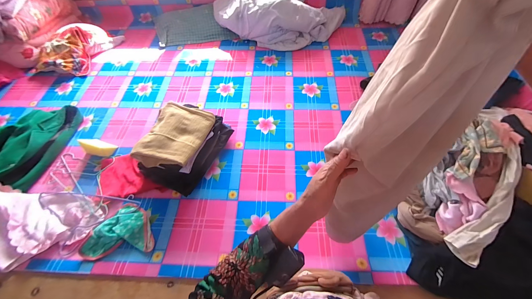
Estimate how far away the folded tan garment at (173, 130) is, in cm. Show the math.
Endpoints: (185, 106), (151, 167)
True size: about 27.7 cm
Size in the image = sqrt((185 - 151)^2 + (167 - 106)^2) = 70 px
Focal length: about 230 px
Distance = focal length * true size / size in the image = 230 * 27.7 / 70 = 91.0 cm
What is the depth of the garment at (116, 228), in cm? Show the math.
Endpoints: (78, 251), (154, 239)
True size: about 29.4 cm
Size in the image = sqrt((154 - 78)^2 + (251 - 239)^2) = 77 px
Distance = focal length * true size / size in the image = 230 * 29.4 / 77 = 87.8 cm
